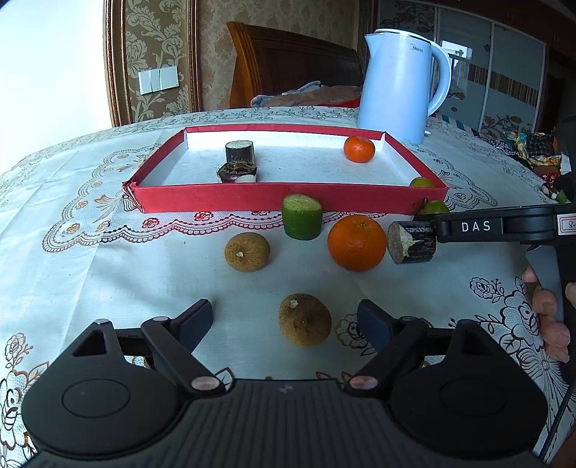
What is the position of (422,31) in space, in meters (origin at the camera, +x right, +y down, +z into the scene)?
(1.792, -2.715, 2.372)

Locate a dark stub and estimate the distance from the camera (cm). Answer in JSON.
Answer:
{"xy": [411, 241], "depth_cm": 18.3}

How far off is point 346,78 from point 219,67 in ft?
4.762

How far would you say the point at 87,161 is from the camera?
0.376 metres

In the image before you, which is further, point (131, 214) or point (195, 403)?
point (131, 214)

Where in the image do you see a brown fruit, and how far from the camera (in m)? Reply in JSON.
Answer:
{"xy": [304, 319], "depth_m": 0.135}

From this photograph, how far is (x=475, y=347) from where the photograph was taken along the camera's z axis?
71 mm

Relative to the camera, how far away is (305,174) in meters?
0.315

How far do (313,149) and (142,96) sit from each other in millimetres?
787

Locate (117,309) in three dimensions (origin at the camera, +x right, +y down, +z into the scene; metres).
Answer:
(-0.114, 0.047, 0.153)

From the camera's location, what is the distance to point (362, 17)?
207.5cm

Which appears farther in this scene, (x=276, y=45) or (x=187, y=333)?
(x=276, y=45)

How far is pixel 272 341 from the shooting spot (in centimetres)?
14.7

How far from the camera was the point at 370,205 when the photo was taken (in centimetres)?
25.2

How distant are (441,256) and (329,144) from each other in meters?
0.256

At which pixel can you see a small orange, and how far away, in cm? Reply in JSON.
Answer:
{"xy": [359, 148], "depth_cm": 33.8}

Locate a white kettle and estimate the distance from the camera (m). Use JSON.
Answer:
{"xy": [400, 83], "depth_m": 0.418}

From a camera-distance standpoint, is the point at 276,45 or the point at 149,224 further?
the point at 276,45

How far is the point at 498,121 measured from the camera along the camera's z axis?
93.26 inches

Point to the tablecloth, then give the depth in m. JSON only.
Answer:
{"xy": [90, 274], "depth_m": 0.175}

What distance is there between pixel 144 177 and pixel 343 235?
214mm

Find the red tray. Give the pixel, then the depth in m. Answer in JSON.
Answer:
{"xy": [252, 197], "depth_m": 0.236}

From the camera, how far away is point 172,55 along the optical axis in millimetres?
800
